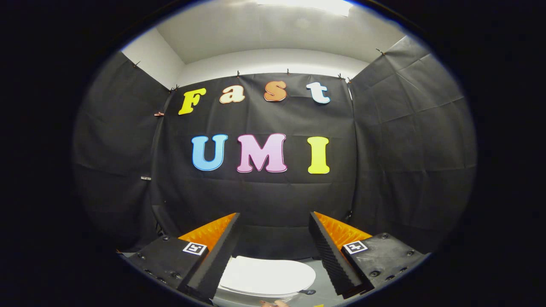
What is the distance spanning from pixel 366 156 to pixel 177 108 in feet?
5.77

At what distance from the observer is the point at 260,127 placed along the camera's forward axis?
984 mm

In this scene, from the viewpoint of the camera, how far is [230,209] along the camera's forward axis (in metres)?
0.86

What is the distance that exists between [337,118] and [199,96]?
4.208ft

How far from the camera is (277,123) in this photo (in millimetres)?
990

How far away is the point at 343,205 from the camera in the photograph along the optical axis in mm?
880

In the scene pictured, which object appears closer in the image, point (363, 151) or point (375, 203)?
point (375, 203)

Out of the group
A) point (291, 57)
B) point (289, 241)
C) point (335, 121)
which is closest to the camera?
point (289, 241)

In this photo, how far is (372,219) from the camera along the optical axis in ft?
2.29

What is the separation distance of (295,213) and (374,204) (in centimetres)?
55.2

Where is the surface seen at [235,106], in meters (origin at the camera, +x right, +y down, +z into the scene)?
(-0.344, -0.499, 1.034)

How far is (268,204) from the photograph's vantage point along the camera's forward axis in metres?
0.86

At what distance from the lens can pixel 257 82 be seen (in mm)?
1084

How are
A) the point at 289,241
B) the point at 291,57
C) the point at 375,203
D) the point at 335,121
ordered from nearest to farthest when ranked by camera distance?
the point at 375,203
the point at 289,241
the point at 335,121
the point at 291,57

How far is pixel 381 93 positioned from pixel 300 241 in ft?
4.42

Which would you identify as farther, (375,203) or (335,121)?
(335,121)

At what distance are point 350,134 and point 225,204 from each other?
1.09 meters

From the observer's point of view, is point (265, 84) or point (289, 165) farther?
point (265, 84)

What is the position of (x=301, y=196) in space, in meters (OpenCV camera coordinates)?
(0.161, 0.277, 0.876)

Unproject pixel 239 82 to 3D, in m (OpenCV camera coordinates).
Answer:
(-0.355, -0.828, 1.098)

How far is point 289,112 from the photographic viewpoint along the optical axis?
100.9cm

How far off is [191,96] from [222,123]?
2.004 feet

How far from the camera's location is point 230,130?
0.98m
